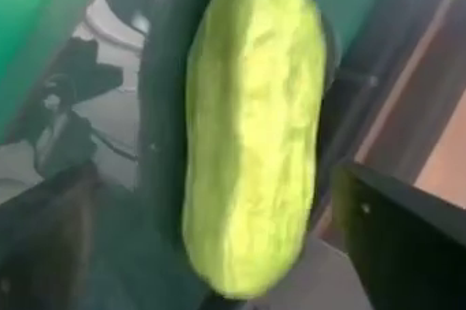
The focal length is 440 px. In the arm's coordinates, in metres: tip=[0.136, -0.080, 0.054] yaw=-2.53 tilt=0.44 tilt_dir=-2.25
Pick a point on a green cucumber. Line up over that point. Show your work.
Green cucumber: pixel (254, 119)
Spot straight below the gripper: (132, 115)
Error right in the picture ≈ 0.025 m
Error up in the picture ≈ 0.007 m
Picture right, in the arm's axes = (cos(yaw), sin(yaw)) = (cos(-2.53), sin(-2.53)) = (-0.819, -0.574)
Picture up, in the arm's axes = (-sin(yaw), cos(yaw)) = (0.574, -0.819)
Move = error right * picture right + error up * picture up = 0.025 * (-0.819, -0.574) + 0.007 * (0.574, -0.819) = (-0.016, -0.020) m
Target = tip + move = (0.136, -0.080) + (-0.016, -0.020) = (0.120, -0.100) m
Length of the move = sqrt((-0.016)^2 + (-0.020)^2) = 0.026 m
Lined up to begin with (within 0.02 m)? 0.026 >= 0.02, so no
